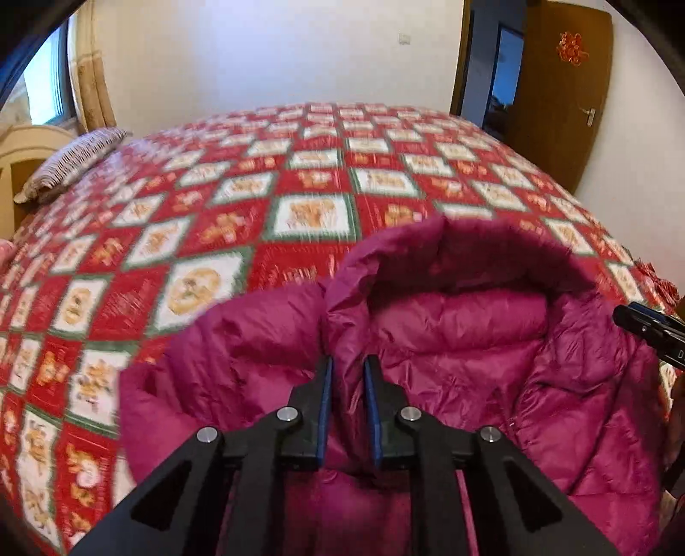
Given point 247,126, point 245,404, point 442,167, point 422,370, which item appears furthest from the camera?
point 247,126

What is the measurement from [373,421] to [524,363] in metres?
0.15

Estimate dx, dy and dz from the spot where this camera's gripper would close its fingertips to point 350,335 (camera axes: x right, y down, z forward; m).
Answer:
(0.003, -0.013, 0.011)

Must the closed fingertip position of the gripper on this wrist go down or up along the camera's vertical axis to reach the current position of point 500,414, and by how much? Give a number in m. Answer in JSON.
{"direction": "down", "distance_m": 0.043}

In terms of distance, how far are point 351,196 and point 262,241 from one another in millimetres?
125

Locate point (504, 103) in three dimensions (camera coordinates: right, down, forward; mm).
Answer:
(2370, -2849, 2584)

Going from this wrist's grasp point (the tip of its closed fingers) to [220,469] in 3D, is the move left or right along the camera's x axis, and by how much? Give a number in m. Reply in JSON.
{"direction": "left", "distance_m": 0.034}

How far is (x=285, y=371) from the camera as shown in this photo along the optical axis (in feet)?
0.47

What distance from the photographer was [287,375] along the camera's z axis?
0.14 m

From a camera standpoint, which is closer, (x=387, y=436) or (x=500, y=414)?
(x=387, y=436)

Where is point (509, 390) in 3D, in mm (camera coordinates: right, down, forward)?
(112, 65, 145)

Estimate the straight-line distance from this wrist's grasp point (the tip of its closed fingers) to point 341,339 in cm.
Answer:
1.6

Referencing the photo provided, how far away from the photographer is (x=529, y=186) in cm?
39.7

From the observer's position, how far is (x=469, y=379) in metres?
0.15

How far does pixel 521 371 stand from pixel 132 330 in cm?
31.8

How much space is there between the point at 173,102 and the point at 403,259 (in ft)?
7.00

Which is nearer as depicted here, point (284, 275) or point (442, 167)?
point (284, 275)

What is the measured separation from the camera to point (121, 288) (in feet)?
0.69

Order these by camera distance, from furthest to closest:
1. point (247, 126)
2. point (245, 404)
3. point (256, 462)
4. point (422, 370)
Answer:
point (247, 126) → point (422, 370) → point (245, 404) → point (256, 462)

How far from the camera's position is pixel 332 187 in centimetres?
31.8

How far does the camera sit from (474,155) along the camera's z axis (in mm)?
472

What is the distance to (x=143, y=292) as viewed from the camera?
206 millimetres

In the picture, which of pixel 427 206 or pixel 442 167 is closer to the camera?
pixel 427 206

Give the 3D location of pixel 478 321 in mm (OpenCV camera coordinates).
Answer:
(96, 19, 172)

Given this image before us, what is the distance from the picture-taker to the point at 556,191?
409mm

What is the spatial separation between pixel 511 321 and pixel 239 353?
0.19 meters

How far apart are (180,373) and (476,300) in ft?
0.68
